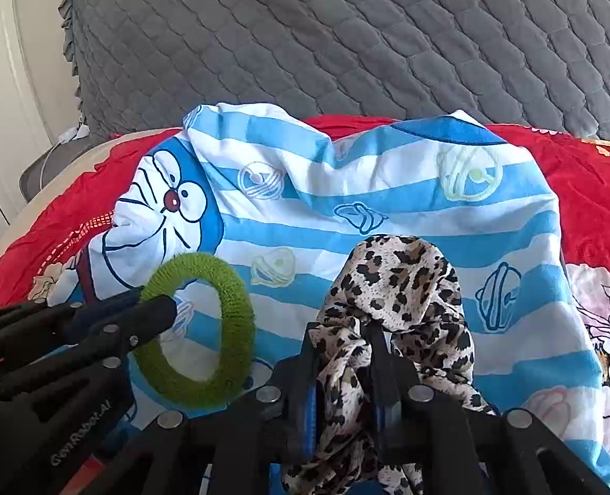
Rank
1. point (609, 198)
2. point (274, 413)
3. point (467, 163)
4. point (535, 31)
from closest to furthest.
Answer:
point (274, 413)
point (467, 163)
point (609, 198)
point (535, 31)

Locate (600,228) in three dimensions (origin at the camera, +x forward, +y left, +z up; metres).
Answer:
(0.165, -0.220, 0.015)

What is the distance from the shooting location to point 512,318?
0.13m

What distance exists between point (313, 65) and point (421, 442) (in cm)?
46.7

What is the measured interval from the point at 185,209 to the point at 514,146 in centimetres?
24.9

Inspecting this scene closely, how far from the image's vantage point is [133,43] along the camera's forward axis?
18.06 inches

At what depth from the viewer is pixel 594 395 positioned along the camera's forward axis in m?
0.07

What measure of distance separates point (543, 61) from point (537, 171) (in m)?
0.31

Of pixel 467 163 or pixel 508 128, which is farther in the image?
pixel 508 128

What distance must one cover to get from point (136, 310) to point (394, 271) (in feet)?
0.40

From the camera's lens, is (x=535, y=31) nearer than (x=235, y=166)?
No

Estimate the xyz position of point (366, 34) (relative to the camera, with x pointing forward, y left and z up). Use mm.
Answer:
(359, -74, 288)

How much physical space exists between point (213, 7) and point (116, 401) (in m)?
0.54

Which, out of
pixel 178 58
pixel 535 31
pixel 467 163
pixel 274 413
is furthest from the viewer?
pixel 178 58

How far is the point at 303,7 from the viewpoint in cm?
36.1

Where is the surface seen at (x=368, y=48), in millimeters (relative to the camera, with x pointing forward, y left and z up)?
(370, -79, 270)

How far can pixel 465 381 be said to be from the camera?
8.9 cm

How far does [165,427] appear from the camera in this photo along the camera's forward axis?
6.4cm

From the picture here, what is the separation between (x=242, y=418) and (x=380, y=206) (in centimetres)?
15.7

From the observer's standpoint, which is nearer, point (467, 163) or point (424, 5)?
point (467, 163)

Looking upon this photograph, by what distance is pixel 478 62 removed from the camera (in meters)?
0.33

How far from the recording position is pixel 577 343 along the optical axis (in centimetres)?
8.7

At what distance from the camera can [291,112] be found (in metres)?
0.47
